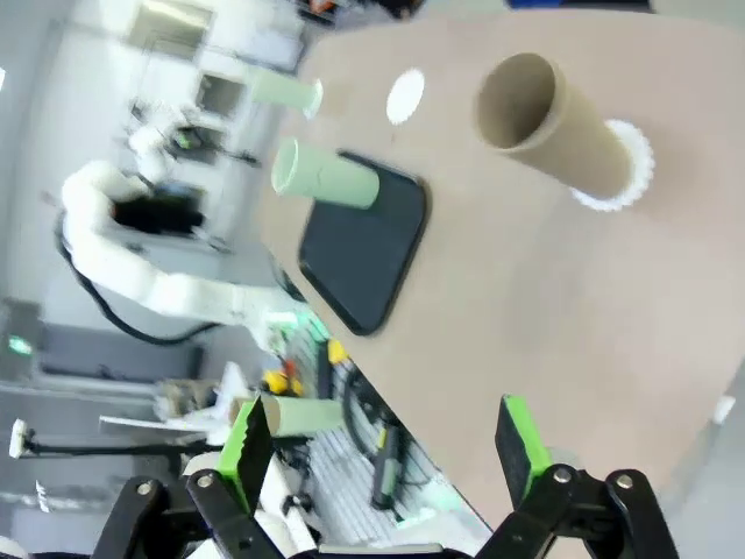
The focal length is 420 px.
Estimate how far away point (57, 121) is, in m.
2.953
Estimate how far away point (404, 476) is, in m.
0.752
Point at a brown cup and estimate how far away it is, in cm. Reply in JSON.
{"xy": [533, 117], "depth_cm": 32.9}
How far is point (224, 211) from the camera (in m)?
4.282
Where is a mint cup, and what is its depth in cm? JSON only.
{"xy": [309, 171], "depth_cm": 59.8}
